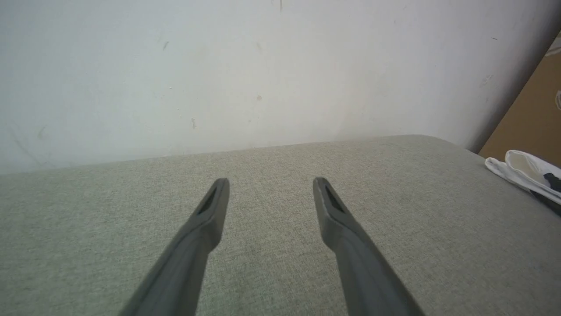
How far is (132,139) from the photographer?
0.376m

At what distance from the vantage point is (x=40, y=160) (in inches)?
13.35

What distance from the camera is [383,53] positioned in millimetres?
462

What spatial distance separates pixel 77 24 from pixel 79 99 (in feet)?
0.347

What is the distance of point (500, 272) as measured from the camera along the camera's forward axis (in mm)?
165

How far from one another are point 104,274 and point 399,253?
221mm

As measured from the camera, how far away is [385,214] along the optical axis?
215 millimetres

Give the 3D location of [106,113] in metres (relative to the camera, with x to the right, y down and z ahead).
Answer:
(-0.276, -0.062, 0.339)

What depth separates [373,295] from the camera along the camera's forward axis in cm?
5.5

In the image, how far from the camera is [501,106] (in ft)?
2.500

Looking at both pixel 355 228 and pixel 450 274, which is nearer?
pixel 355 228

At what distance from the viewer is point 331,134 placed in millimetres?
534

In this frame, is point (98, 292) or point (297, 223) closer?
point (98, 292)

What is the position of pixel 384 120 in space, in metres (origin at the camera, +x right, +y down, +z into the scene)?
(0.283, -0.086, 0.575)

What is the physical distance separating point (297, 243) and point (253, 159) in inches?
5.83

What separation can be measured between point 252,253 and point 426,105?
2.154 feet

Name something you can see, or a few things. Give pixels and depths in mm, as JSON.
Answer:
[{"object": "wall", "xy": [263, 66], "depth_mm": 385}]

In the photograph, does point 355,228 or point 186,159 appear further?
point 186,159
